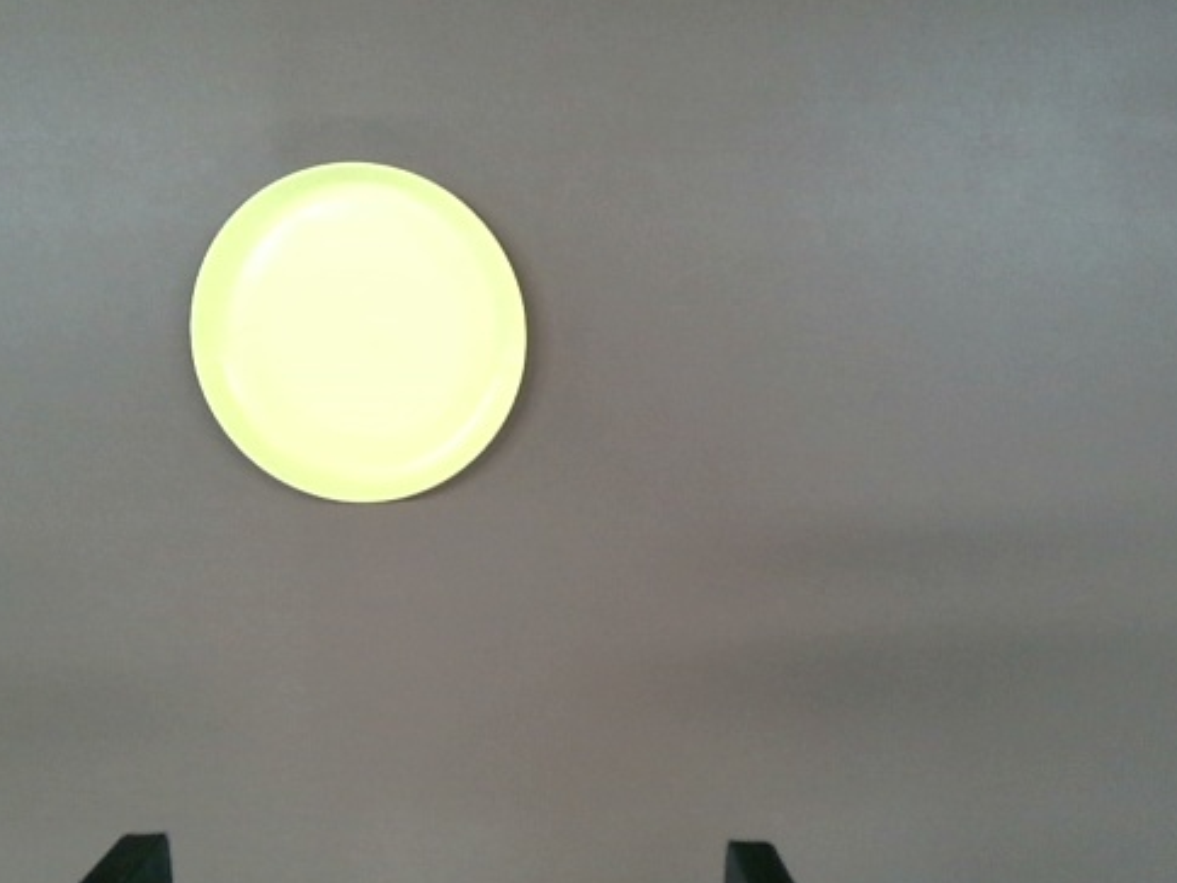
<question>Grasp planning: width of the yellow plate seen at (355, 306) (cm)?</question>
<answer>18.5 cm</answer>
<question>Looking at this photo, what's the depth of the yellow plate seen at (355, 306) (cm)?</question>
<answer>53.0 cm</answer>
